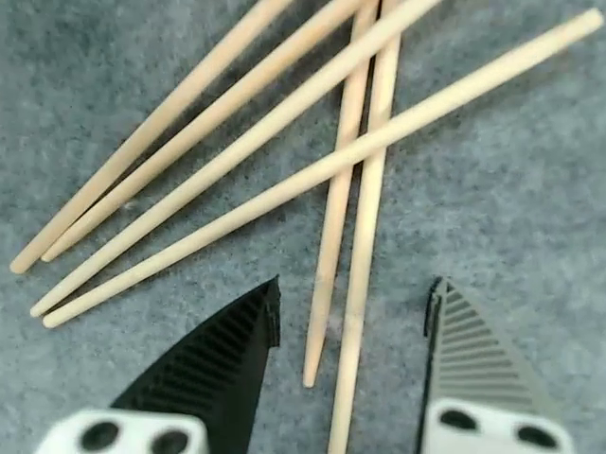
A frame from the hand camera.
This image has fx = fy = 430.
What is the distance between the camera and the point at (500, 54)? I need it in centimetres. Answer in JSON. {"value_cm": 10.2}
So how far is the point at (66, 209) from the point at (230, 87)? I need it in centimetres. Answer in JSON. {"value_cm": 7.2}
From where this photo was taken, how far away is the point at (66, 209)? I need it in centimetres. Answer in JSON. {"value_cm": 14.6}
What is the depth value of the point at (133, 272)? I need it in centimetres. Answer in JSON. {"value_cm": 14.1}
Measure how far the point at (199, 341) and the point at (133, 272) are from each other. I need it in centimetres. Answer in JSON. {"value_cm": 5.3}
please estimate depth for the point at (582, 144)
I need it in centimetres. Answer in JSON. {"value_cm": 10.1}
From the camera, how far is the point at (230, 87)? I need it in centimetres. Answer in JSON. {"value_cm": 12.4}
